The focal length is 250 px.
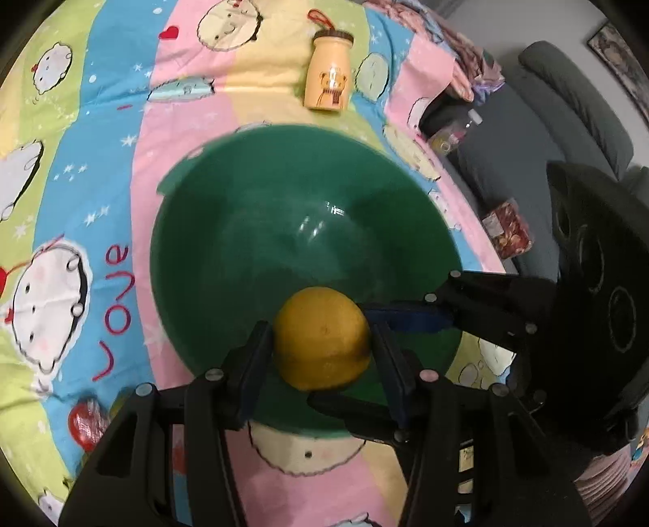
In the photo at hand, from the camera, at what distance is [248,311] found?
6.73 inches

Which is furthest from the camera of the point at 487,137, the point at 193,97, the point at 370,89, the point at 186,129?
the point at 487,137

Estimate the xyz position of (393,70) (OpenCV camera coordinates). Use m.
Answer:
(0.143, -0.412, 0.393)

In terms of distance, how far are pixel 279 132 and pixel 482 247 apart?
445 mm

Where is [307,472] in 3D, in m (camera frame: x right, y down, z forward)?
(-0.014, 0.156, 0.138)

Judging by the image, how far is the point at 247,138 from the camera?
14.8 cm

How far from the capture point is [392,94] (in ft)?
1.448

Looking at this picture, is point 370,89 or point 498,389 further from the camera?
point 370,89

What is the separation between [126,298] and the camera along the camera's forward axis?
5.40 inches

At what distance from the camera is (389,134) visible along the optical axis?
0.431m

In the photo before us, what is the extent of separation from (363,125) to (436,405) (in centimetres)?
43.5

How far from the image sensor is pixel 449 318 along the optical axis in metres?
0.122

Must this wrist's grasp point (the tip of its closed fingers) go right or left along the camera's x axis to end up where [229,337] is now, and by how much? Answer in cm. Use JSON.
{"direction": "left", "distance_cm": 6.5}

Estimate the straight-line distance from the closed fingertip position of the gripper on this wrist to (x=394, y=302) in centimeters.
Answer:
4.3

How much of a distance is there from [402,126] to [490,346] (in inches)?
19.61

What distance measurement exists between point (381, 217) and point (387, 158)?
0.054 metres

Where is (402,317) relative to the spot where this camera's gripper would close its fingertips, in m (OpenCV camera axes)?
(0.043, -0.006, 0.001)

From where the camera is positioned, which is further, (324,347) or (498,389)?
(324,347)

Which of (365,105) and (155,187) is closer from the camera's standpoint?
(155,187)

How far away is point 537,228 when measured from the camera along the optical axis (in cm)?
45.1

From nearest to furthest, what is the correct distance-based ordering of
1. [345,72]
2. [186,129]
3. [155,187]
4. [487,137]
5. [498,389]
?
[498,389], [155,187], [186,129], [345,72], [487,137]

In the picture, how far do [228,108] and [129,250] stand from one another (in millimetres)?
220

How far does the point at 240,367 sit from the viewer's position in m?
0.081

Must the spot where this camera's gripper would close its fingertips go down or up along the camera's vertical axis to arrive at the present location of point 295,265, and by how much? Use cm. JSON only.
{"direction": "up", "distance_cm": 3.4}

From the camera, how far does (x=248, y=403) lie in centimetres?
7.3

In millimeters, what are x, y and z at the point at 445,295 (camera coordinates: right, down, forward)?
(69, 17, 130)

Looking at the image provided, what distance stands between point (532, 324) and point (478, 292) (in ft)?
0.134
